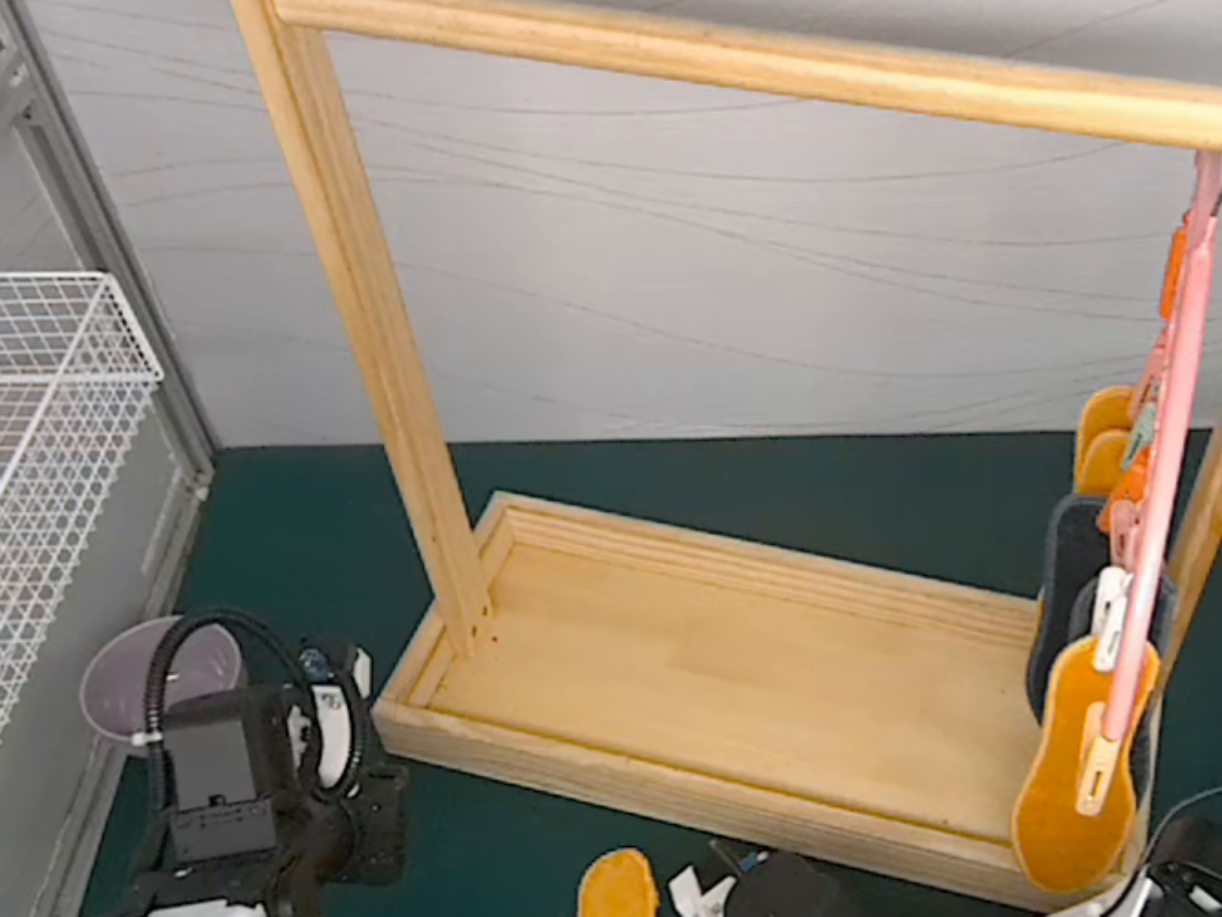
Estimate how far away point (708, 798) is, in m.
0.980
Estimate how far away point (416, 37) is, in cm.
65.7
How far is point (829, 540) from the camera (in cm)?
110.4
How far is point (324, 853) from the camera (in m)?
0.748
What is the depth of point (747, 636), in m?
1.110
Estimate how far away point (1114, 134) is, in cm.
59.4
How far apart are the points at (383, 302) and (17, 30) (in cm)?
37.6
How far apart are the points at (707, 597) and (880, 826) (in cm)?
27.3
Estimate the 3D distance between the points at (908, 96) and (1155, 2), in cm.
44.6
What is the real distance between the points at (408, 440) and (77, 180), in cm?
37.6
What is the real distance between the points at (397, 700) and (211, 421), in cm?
40.8
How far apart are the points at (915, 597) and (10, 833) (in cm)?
69.1
